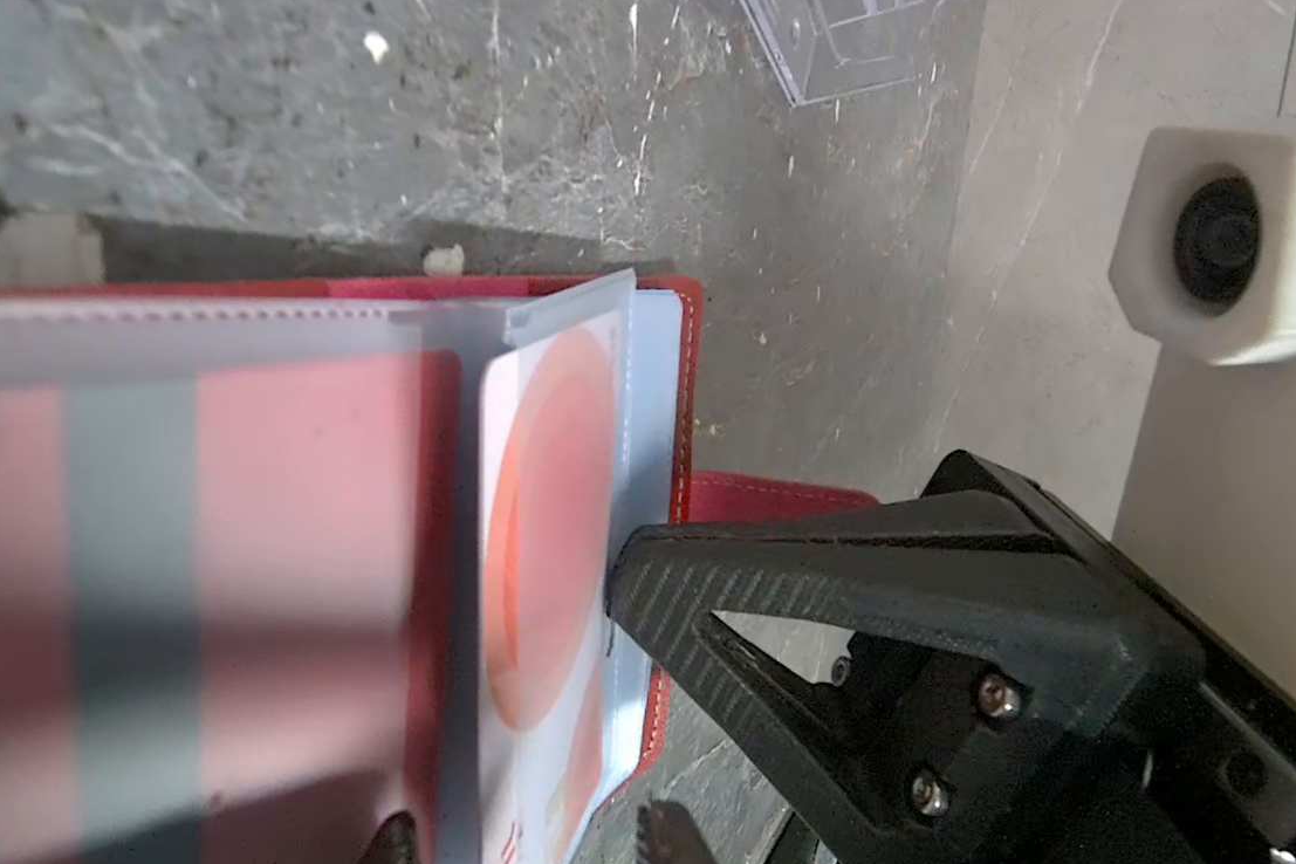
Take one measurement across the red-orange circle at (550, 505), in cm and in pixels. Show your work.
True size ≈ 5.5 cm
Endpoints: (529, 727), (567, 332)
Size in pixels = sqrt((567 - 529)^2 + (727 - 332)^2) = 397 px
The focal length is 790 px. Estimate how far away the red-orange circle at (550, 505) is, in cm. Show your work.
Depth = focal length * true size / size in pixels = 790 * 5.5 / 397 = 10.9 cm
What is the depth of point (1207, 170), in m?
0.120
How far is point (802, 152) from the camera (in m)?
0.236
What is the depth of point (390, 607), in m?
0.093
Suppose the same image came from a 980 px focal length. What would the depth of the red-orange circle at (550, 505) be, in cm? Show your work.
Depth = focal length * true size / size in pixels = 980 * 5.5 / 397 = 13.6 cm
